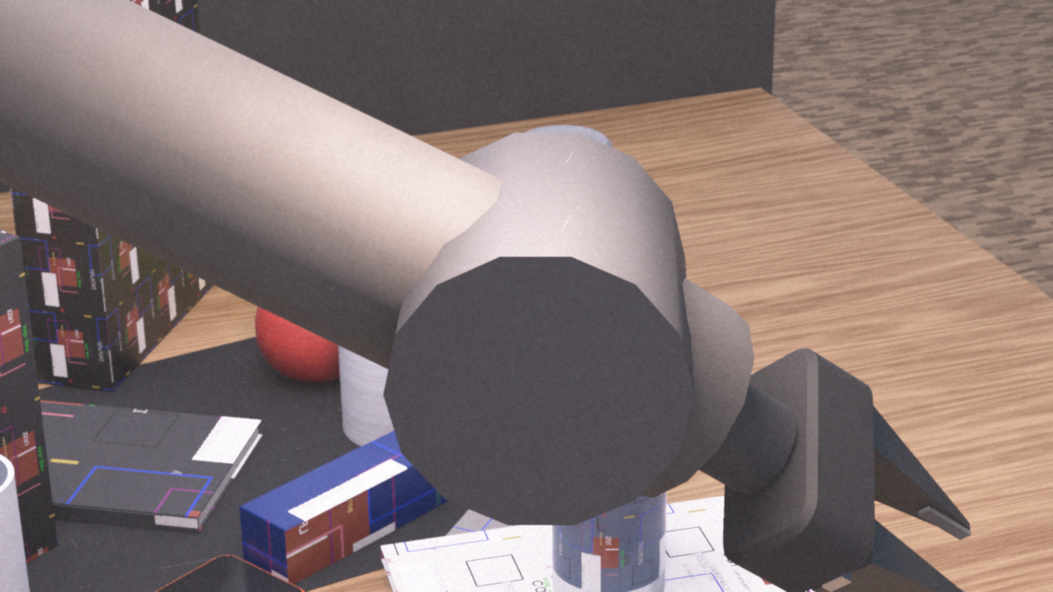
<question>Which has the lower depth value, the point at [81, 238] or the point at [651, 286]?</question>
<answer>The point at [651, 286]</answer>
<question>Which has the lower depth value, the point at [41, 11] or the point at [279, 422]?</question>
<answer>The point at [41, 11]</answer>
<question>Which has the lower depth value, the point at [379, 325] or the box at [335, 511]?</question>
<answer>The point at [379, 325]</answer>
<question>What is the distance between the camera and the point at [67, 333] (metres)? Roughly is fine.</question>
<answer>Approx. 1.4 metres</answer>
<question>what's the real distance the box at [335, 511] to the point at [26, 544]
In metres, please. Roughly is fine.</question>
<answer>Approx. 0.2 metres</answer>
